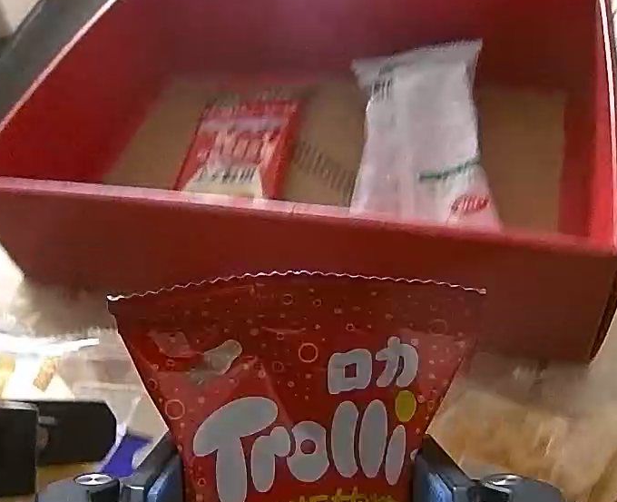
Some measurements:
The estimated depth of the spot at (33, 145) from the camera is 32.3 cm.
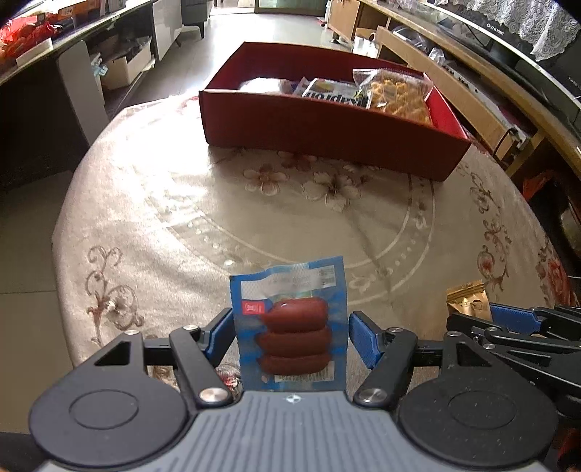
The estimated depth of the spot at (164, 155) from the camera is 25.5 cm.
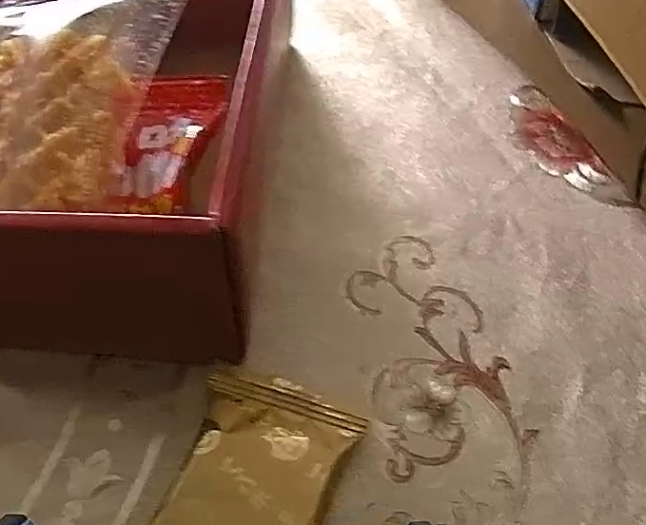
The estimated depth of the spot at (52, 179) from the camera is 19.6 cm.
